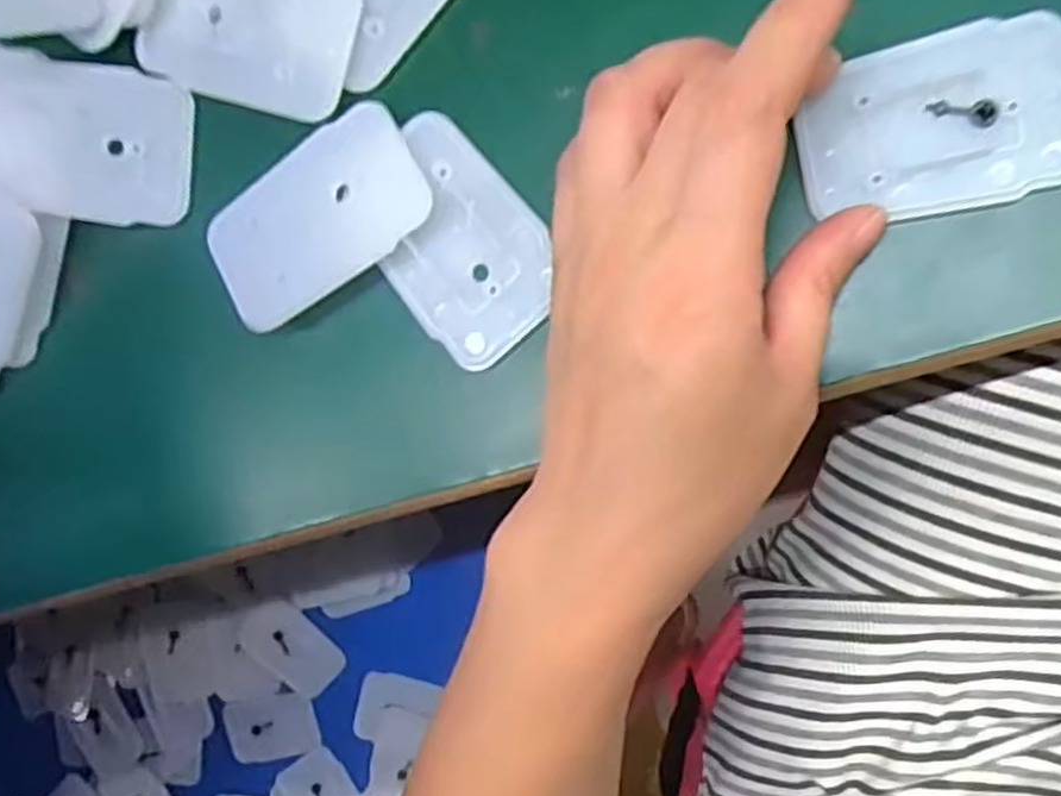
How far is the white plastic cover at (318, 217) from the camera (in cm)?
24.5
